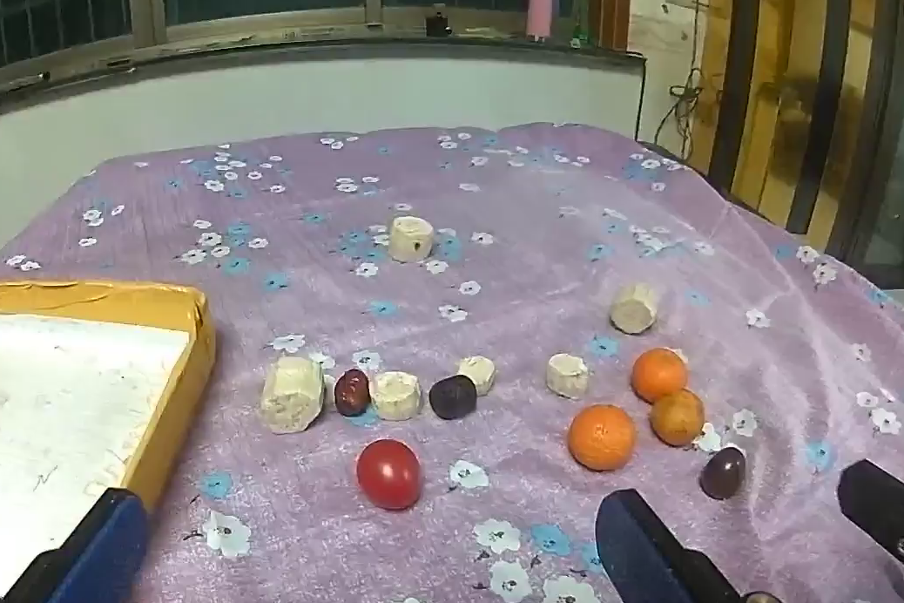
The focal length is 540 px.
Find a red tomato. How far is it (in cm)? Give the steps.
Pixel: (389, 473)
Edges: (389, 438), (389, 511)
Span in the image = 511 − 438 = 73 px
Physical span ≈ 3.2 cm
Depth = focal length × physical span ÷ span in the image = 540 × 3.2 ÷ 73 = 23.7 cm
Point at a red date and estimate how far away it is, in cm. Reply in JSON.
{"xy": [350, 393], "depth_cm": 28.1}
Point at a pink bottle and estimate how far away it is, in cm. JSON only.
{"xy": [540, 1], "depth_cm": 114.5}
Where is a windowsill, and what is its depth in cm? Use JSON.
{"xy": [292, 44], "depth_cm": 118.0}
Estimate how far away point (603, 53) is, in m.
1.20
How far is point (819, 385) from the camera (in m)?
0.26
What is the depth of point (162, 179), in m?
0.58
